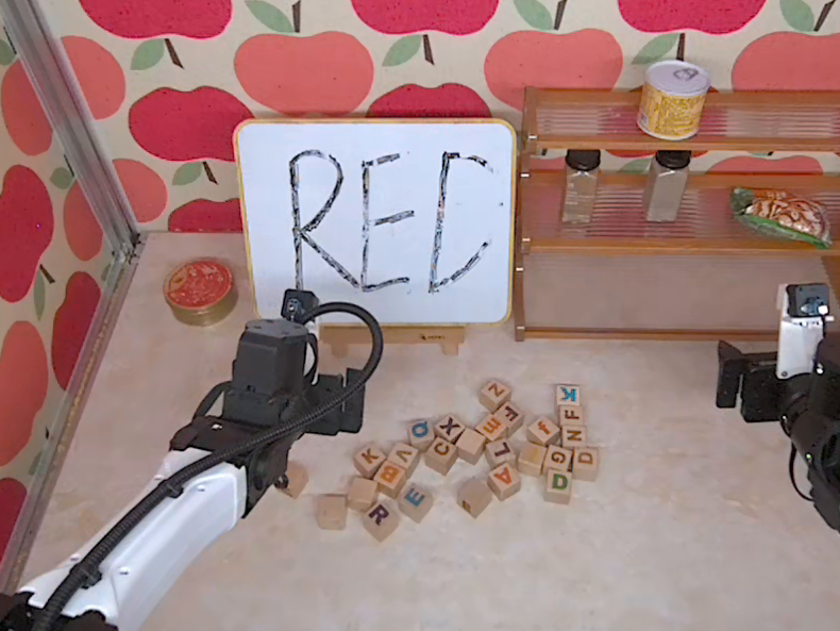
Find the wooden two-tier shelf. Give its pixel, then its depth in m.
(771, 221), 0.972 m
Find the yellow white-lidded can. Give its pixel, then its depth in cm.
(667, 114), 90.3 cm
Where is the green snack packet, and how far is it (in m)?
(802, 218), 0.962 m
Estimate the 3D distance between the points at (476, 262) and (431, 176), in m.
0.128
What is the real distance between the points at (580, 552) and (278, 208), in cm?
55.9
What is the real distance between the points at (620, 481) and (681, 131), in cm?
43.1
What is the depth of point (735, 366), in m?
0.773
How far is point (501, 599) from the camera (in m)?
0.878
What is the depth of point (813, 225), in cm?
95.8
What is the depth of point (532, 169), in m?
1.055
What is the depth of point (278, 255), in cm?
101.4
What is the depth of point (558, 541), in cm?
91.6
